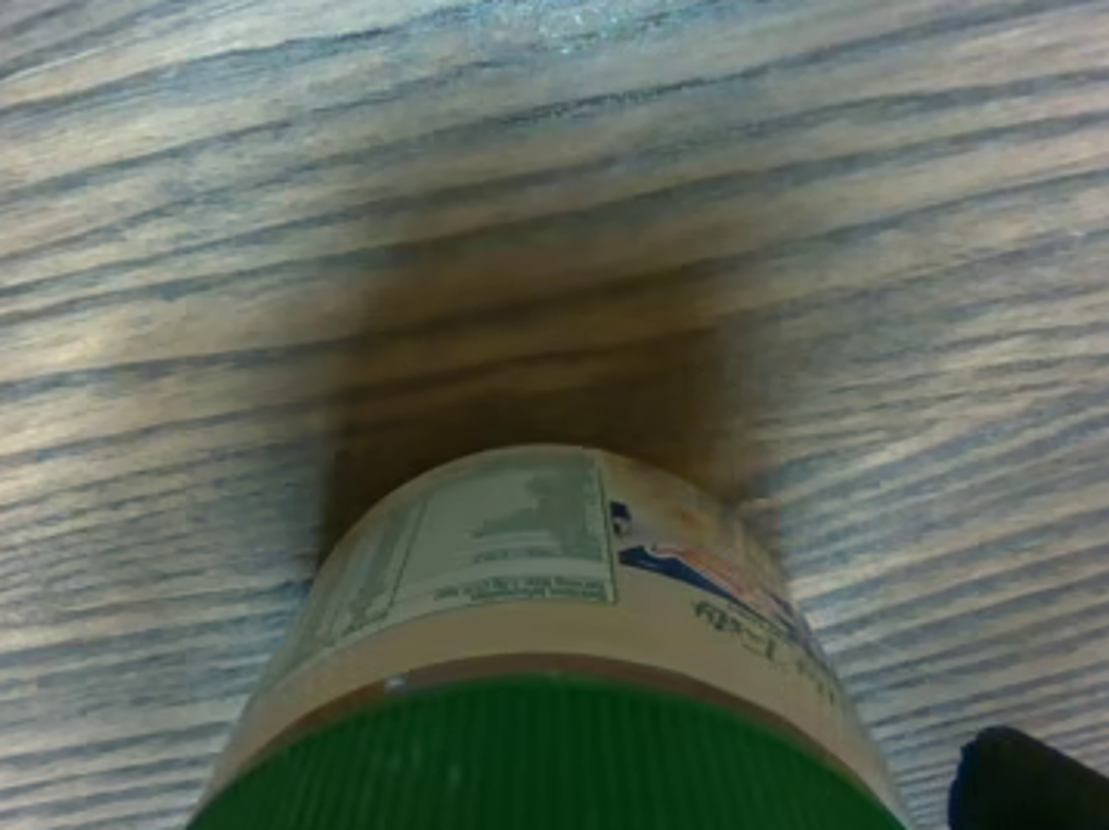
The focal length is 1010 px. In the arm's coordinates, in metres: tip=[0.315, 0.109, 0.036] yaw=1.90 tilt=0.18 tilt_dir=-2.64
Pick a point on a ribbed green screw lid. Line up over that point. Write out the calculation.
Ribbed green screw lid: pixel (534, 819)
Where the gripper would land: (485, 584)
Error right in the picture ≈ 0.005 m
Error up in the picture ≈ 0.017 m, after correcting for the viewing angle (in raw pixels, the point is below the landing spot)
Picture right, in the arm's axes = (cos(yaw), sin(yaw)) = (cos(1.90), sin(1.90)) = (-0.323, 0.946)
Picture up, in the arm's axes = (-sin(yaw), cos(yaw)) = (-0.946, -0.323)
Move = error right × picture right + error up × picture up = 0.005 × (-0.323, 0.946) + 0.017 × (-0.946, -0.323) = (-0.018, -0.001) m
Goal = tip + move = (0.315, 0.109) + (-0.018, -0.001) = (0.297, 0.108) m
Length of the move = √((-0.018)² + (-0.001)²) = 0.018 m
Lined up already (within 0.02 m)? 0.018 < 0.02, so yes
